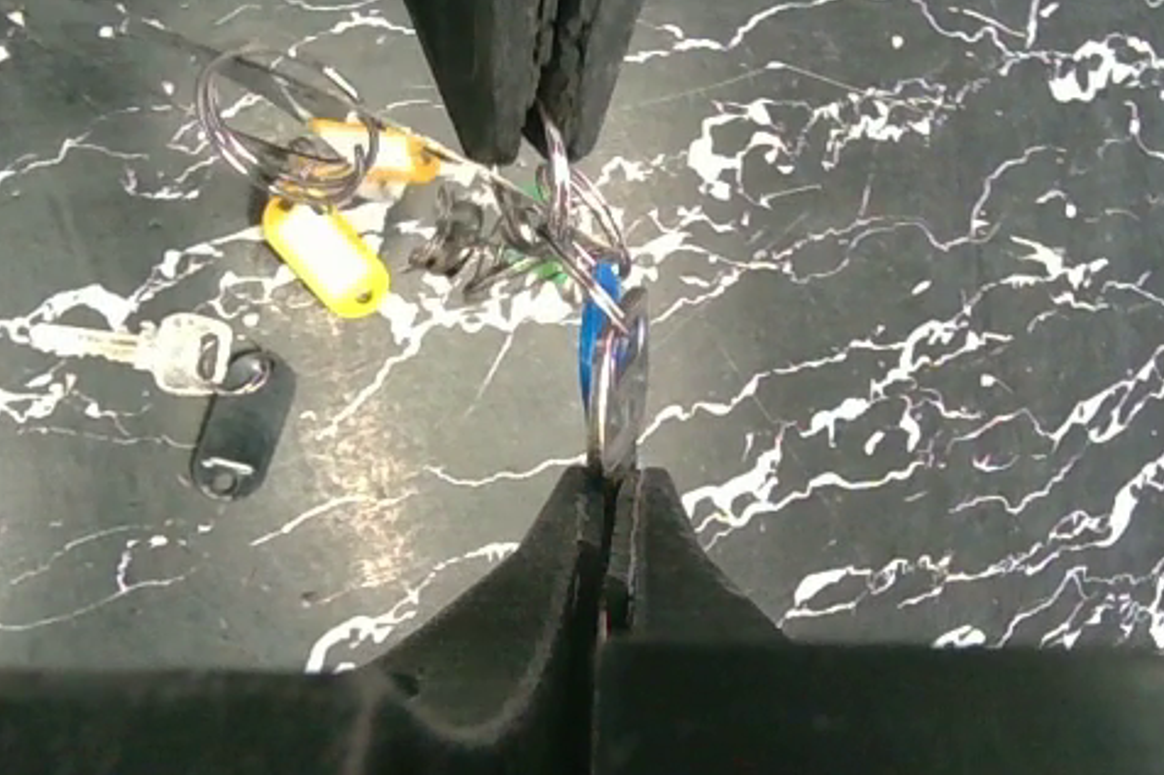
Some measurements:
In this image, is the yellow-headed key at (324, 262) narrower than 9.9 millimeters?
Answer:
no
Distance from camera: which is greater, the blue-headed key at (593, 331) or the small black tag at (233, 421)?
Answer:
small black tag
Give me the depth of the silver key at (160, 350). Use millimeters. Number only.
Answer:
315
